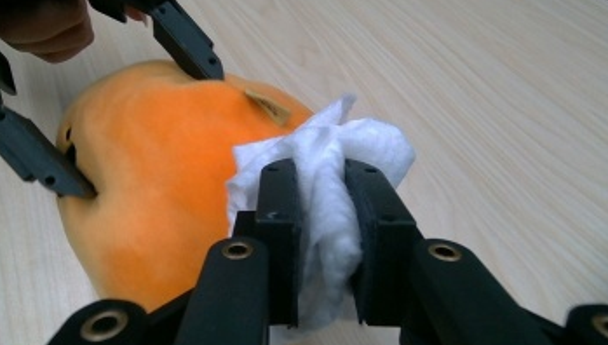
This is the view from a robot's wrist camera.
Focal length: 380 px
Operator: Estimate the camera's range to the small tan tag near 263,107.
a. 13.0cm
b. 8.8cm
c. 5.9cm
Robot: a
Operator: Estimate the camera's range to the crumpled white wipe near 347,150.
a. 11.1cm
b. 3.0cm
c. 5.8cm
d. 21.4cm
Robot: a
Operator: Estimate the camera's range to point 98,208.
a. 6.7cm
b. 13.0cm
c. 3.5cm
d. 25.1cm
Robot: b
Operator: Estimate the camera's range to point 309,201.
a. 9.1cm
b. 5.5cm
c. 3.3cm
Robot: a
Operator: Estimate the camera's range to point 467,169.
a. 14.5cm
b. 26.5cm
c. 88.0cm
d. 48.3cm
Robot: b
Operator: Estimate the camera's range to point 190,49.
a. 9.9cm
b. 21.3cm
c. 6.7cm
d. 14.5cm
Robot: d
